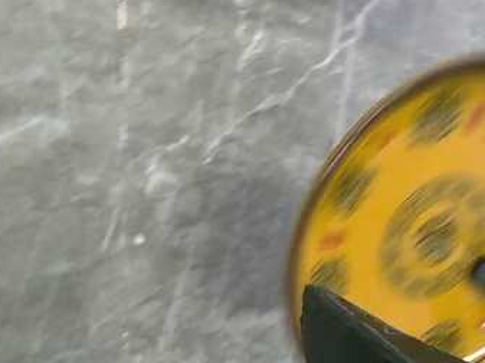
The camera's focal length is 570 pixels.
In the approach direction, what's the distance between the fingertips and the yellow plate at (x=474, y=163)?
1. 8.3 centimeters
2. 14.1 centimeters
1
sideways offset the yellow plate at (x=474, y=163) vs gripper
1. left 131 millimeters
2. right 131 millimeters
2
